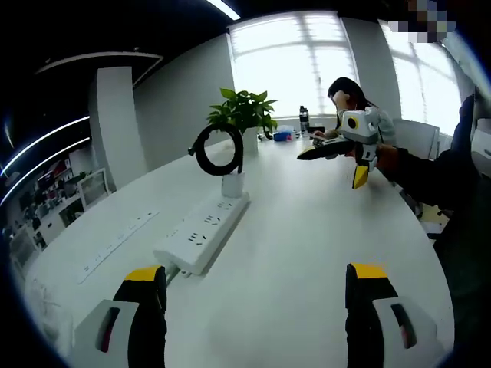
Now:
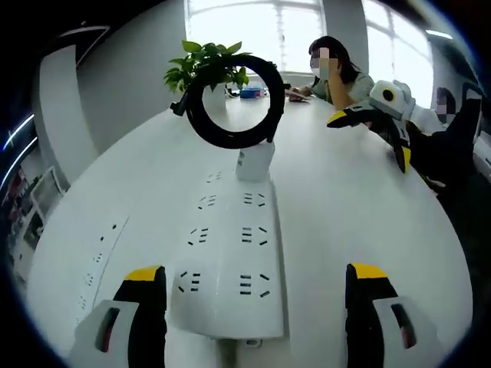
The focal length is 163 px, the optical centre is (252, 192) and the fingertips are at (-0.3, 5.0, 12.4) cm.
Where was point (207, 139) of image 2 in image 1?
[205, 170]
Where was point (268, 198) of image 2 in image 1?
[234, 206]
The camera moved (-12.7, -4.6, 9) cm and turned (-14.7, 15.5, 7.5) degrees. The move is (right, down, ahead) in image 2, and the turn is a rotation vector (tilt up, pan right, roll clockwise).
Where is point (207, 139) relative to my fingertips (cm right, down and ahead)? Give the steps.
Same point in image 1: (205, 170)
Lens distortion: small
With the camera's turn undone = (205, 170) rotated by (14.7, -15.5, -7.5) degrees = (140, 130)
Shift in x = 140 − 207 = -67 px
Pixels from centre = 140 − 252 = -112 px
Depth = (focal length × move right − pixels from centre × move ahead) ÷ shift = (163 × (-12.7) − (-112) × 9) ÷ (-67) = (-2070.1 − (-1008)) ÷ (-67) = -1062.1 ÷ (-67) = 15.9 cm
Right of the camera ≈ -4.6 cm
Down from the camera ≈ -5.4 cm
From the fingertips = (right, down, depth) − fingertips = (-4.6, -5.4, 15.9) − (-0.3, 5.0, 12.4) = (-4.3, -10.4, 3.5) cm
Between the fingers? no
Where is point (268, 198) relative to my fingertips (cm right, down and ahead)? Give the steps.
Same point in image 1: (234, 206)
Lens distortion: small
With the camera's turn undone = (234, 206) rotated by (14.7, -15.5, -7.5) degrees = (186, 169)
Shift in x = 186 − 268 = -82 px
Pixels from centre = 186 − 252 = -66 px
Depth = (focal length × move right − pixels from centre × move ahead) ÷ shift = (163 × (-12.7) − (-66) × 9) ÷ (-82) = (-2070.1 − (-594)) ÷ (-82) = -1476.1 ÷ (-82) = 18.0 cm
Right of the camera ≈ 1.7 cm
Down from the camera ≈ 0.8 cm
From the fingertips = (right, down, depth) − fingertips = (1.7, 0.8, 18.0) − (-0.3, 5.0, 12.4) = (2.0, -4.2, 5.6) cm
Between the fingers? no
